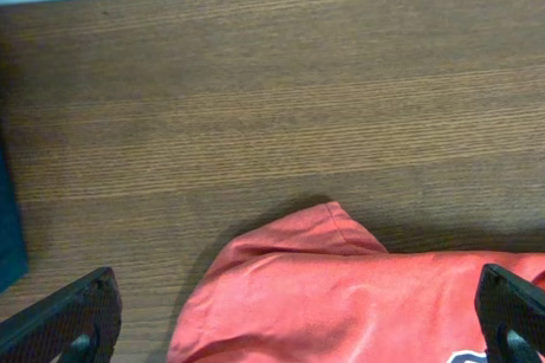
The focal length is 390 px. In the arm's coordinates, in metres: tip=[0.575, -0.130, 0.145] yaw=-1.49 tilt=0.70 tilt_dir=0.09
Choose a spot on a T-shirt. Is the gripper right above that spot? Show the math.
T-shirt: at (306, 297)
Spot straight below the gripper: (301, 264)
Error right in the image ≈ 0.004 m
Error up in the image ≈ -0.018 m
Image right, in the arm's axes = (cos(yaw), sin(yaw)) = (cos(-1.49), sin(-1.49)) = (0.081, -0.997)
Image up, in the arm's axes = (-sin(yaw), cos(yaw)) = (0.997, 0.081)
Move = error right × image right + error up × image up = 0.004 × (0.081, -0.997) + (-0.018) × (0.997, 0.081) = (-0.018, -0.005) m
Goal = tip + move = (0.575, -0.130) + (-0.018, -0.005) = (0.557, -0.135) m
Length of the move = √((-0.018)² + (-0.005)²) = 0.019 m
Lined up (within 0.02 m)? 0.019 < 0.02, so yes
